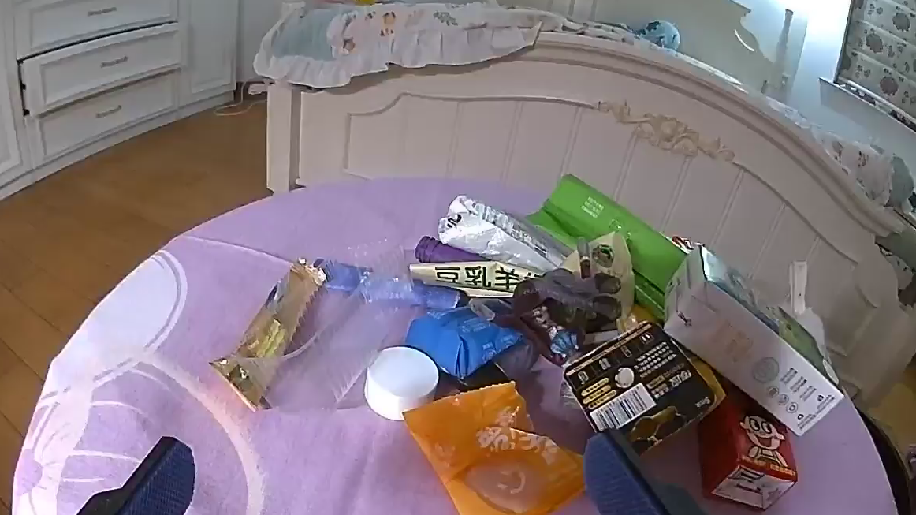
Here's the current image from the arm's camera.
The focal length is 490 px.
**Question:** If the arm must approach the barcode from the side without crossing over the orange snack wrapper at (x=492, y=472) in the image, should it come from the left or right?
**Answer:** right

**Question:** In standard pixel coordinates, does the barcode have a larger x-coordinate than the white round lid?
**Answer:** yes

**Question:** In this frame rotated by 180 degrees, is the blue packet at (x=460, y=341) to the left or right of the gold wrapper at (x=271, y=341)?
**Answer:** left

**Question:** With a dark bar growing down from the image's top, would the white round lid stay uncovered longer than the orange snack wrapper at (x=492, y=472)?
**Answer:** no

